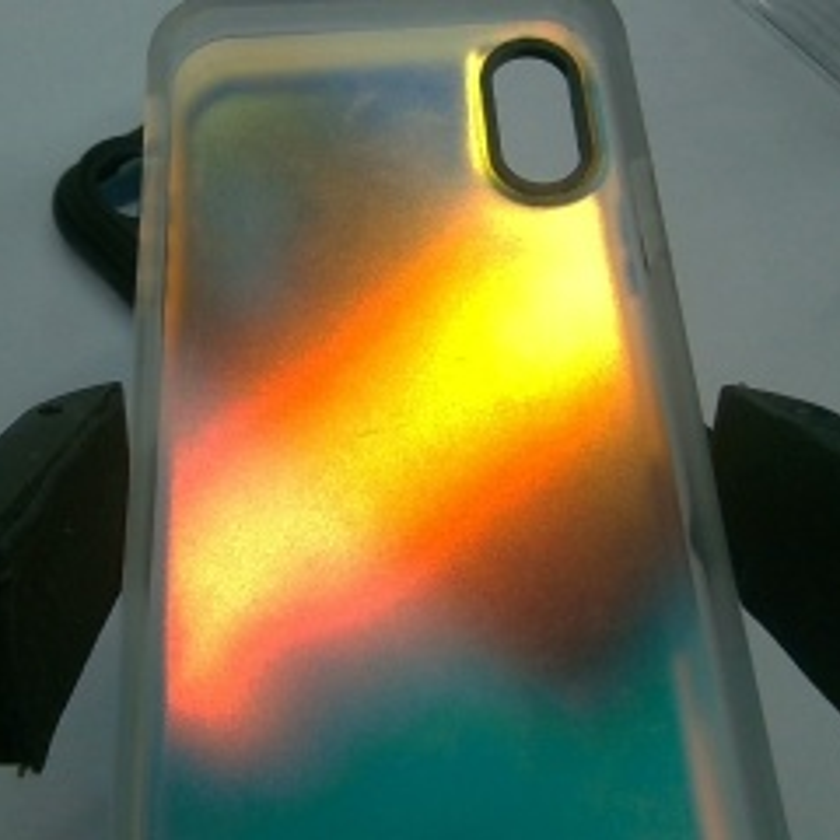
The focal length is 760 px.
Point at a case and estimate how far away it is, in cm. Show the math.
Pixel: (421, 474)
Endpoints: (134, 419), (698, 419)
Size in the image = 698 − 134 = 564 px
Physical size ≈ 6.7 cm
Distance from the camera = focal length × physical size / size in the image = 760 × 6.7 / 564 = 9.0 cm
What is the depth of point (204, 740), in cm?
8.0
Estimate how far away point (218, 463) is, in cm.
8.9
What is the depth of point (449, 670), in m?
0.080
